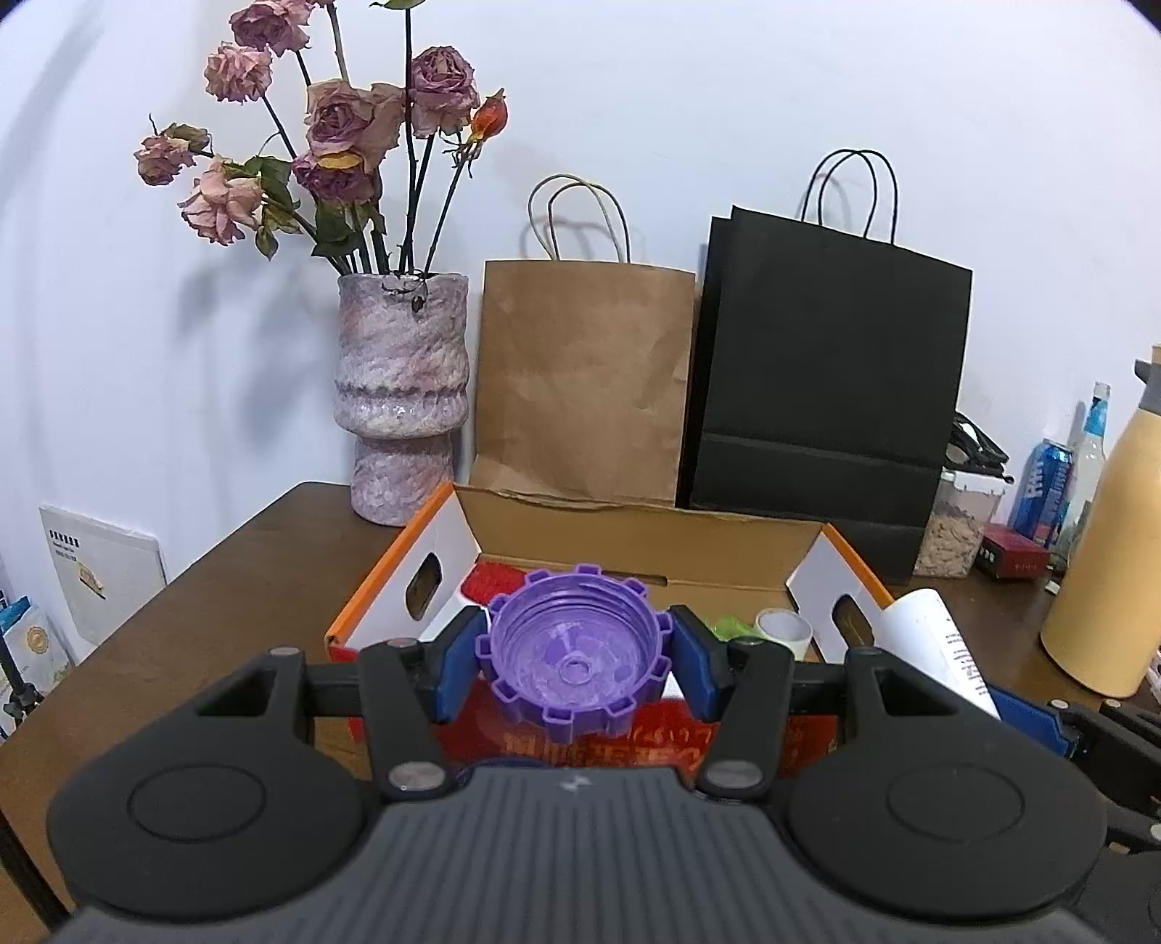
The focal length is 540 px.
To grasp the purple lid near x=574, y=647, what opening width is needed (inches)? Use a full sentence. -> Side to side, the width of the purple lid near x=574, y=647 is about 1.8 inches.
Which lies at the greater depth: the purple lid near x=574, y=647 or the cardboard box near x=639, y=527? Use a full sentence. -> In terms of distance to the camera, between the purple lid near x=574, y=647 and the cardboard box near x=639, y=527 the larger belongs to the cardboard box.
